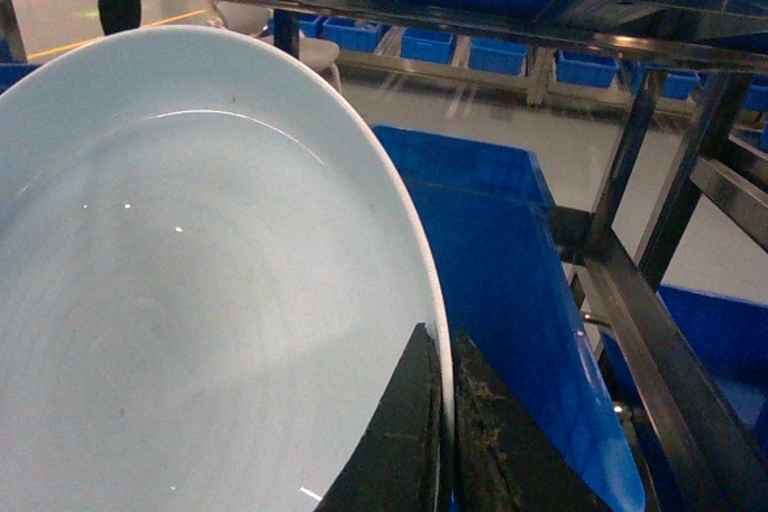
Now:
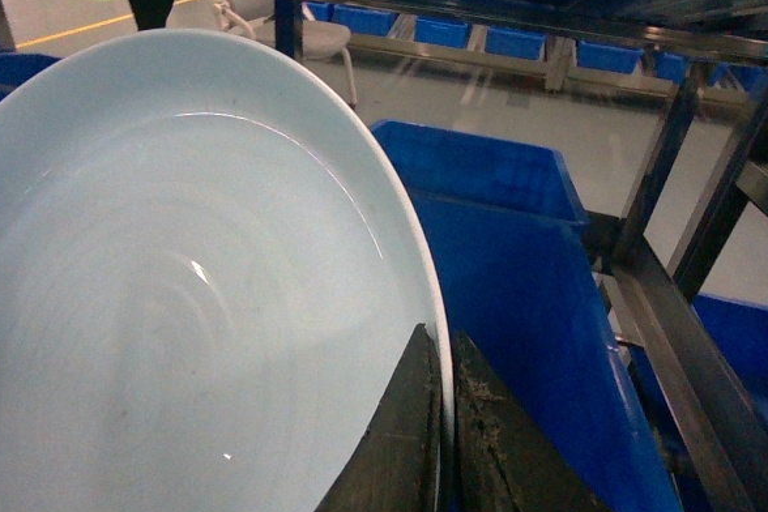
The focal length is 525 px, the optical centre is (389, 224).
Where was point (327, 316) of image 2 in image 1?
moved
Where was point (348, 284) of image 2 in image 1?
moved
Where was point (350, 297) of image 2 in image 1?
moved
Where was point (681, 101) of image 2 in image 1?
[639, 109]
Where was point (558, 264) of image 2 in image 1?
[526, 236]
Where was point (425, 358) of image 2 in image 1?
on the gripper
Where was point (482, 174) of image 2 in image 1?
[464, 174]
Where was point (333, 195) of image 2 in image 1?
moved
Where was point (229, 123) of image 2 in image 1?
moved
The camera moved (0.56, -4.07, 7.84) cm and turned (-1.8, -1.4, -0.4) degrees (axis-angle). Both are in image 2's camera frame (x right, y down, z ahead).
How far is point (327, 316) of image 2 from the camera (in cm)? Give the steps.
Match in image 1: it moved, so can't triangulate
Estimated depth ≈ 11.8 cm
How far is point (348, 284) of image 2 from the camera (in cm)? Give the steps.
Match in image 1: it moved, so can't triangulate
Estimated depth ≈ 11.7 cm
